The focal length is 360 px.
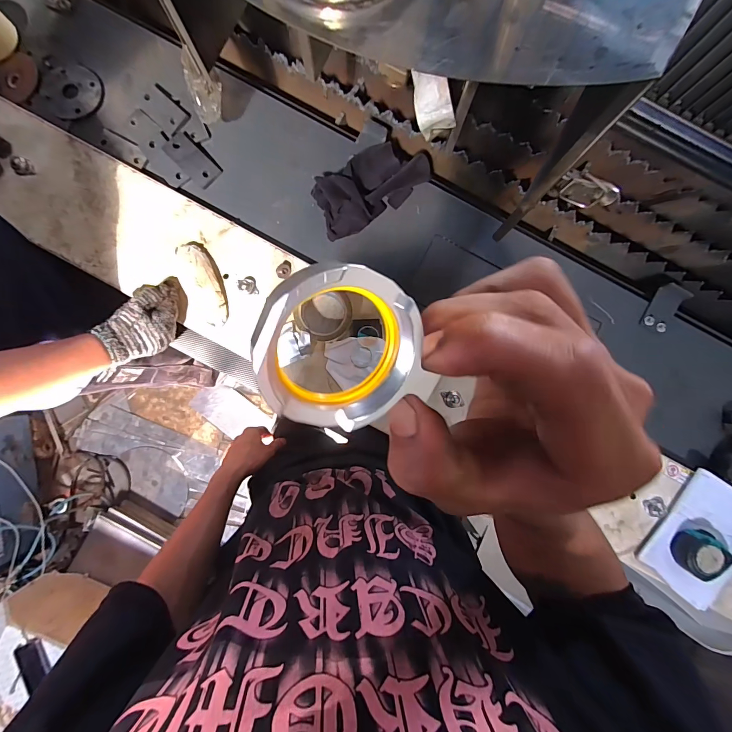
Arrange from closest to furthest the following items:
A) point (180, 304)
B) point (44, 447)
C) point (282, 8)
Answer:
point (282, 8) < point (180, 304) < point (44, 447)

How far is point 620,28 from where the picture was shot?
0.851 feet

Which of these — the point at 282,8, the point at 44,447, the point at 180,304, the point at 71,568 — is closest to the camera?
the point at 282,8

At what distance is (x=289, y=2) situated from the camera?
0.267m

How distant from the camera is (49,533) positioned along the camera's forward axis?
145.2cm

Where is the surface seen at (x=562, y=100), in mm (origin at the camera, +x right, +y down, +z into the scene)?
(377, -507, 682)

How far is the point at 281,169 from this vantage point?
686mm

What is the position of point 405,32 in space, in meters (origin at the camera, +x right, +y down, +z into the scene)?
(0.030, -0.249, 0.266)

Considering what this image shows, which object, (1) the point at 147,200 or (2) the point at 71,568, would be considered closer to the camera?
(1) the point at 147,200

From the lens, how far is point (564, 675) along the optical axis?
25.2 centimetres

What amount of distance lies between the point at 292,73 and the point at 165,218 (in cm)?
39.1

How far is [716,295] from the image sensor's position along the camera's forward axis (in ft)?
2.306

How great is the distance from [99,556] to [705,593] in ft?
6.001

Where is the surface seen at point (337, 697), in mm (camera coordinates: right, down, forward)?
(-17, 193, 208)

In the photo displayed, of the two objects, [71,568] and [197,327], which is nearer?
[197,327]

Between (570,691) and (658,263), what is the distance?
0.771 m

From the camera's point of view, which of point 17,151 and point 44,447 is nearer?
point 17,151

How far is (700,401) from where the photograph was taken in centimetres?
69.9

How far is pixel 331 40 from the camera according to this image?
0.859 ft

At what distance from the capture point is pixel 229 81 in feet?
2.305

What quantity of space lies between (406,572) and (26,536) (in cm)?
173.9

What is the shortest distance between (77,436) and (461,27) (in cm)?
187.6

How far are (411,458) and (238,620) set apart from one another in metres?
0.226
